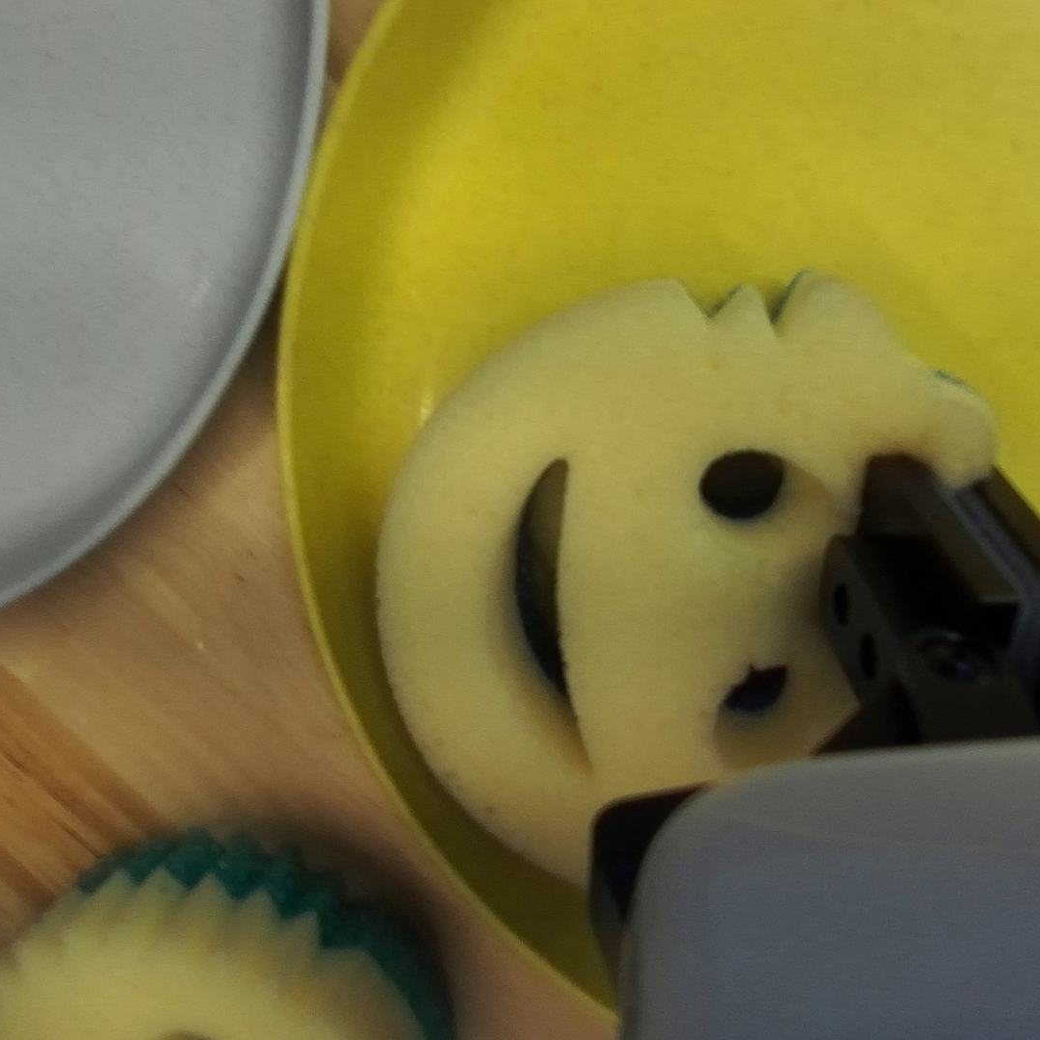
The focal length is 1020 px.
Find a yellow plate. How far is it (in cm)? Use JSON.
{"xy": [673, 136], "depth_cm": 18.1}
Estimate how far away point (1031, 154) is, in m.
0.174
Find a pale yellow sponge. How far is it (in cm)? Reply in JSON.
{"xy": [643, 559], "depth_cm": 16.2}
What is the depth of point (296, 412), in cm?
17.9
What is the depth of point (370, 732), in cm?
19.0
